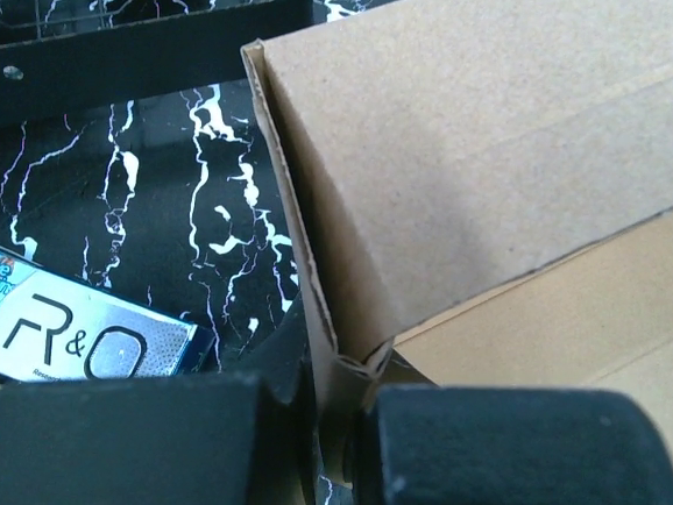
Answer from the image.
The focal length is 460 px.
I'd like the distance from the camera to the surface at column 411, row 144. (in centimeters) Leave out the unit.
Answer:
8.1
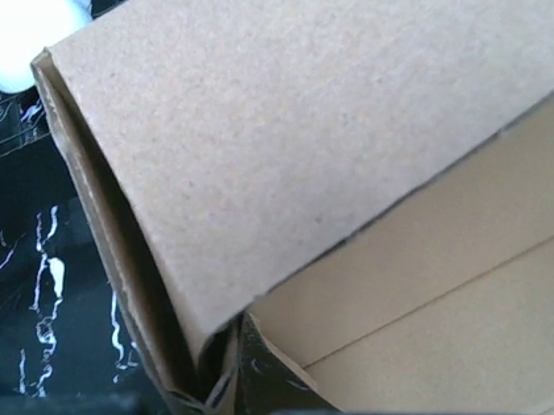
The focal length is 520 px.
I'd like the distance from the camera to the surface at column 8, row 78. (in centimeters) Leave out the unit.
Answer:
33.2
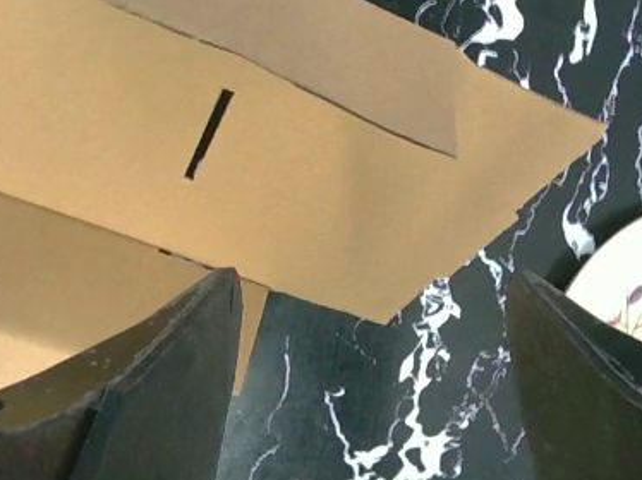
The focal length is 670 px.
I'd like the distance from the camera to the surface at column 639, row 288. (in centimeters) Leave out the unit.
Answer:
39.0
